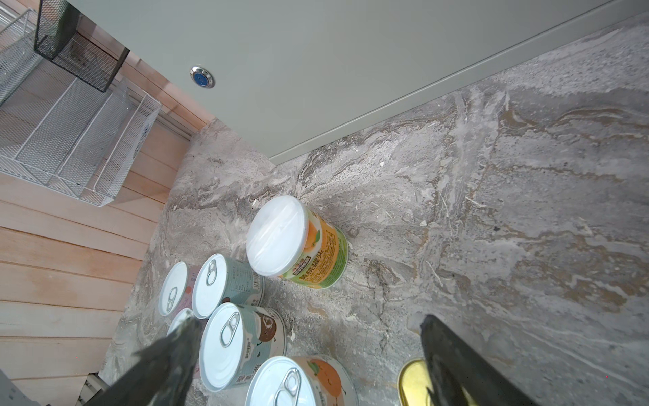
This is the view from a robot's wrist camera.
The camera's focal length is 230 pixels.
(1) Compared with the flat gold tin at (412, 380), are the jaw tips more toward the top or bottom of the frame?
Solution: top
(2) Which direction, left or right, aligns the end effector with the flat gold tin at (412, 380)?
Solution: right
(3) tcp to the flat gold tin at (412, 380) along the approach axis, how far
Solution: 0.6 in
